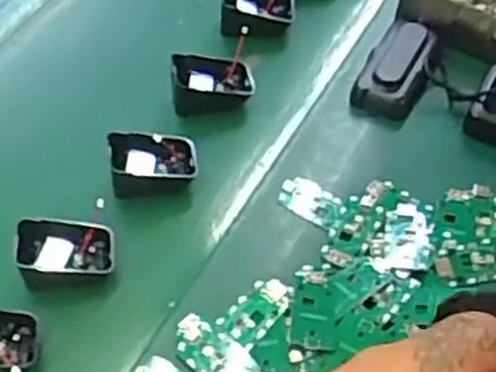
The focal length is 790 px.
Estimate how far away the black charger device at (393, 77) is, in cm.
68.3
